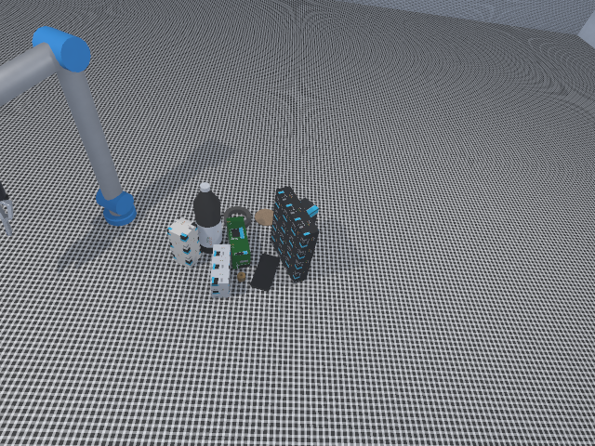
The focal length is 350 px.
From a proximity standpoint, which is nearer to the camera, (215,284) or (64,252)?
(215,284)

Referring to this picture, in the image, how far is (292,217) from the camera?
110.5 centimetres

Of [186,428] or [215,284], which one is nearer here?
[186,428]

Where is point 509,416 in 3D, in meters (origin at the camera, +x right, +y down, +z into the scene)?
(0.644, 0.590, 1.062)

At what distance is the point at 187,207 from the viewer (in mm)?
1443

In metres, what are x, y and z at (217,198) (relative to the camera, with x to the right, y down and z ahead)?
(-0.267, -0.082, 1.157)

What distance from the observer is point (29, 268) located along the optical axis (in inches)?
46.54

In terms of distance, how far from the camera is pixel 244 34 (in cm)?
260.8

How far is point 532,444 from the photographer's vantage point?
3.344 ft

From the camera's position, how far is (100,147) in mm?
1105

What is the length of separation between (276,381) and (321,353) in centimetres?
16.6

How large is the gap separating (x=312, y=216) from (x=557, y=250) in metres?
1.15

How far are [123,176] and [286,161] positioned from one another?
29.08 inches

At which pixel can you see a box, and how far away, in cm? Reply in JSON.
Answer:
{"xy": [238, 242], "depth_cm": 125.0}

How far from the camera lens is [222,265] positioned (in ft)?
3.84

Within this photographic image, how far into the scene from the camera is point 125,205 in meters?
1.30

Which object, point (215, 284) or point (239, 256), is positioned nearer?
point (215, 284)

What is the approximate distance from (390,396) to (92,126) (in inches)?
47.72
